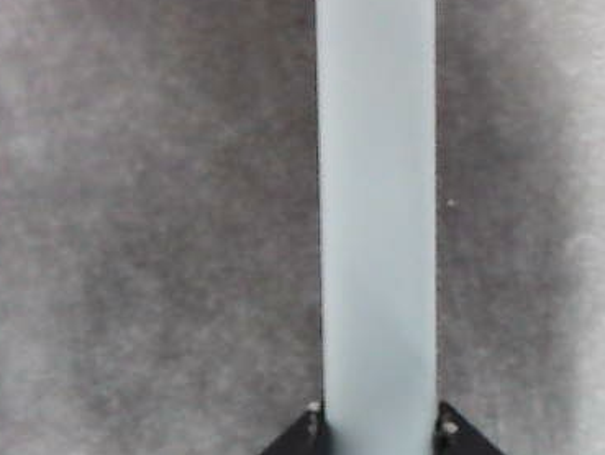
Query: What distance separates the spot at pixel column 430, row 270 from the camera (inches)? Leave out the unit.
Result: 4.6
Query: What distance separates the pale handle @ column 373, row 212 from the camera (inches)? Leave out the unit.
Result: 4.6
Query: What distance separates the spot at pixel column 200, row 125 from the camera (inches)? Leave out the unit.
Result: 5.8
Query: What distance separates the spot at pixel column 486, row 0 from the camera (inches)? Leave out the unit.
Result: 5.9
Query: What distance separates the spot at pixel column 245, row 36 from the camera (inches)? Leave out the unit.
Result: 5.8
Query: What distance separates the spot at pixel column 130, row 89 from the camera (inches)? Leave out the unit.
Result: 5.8
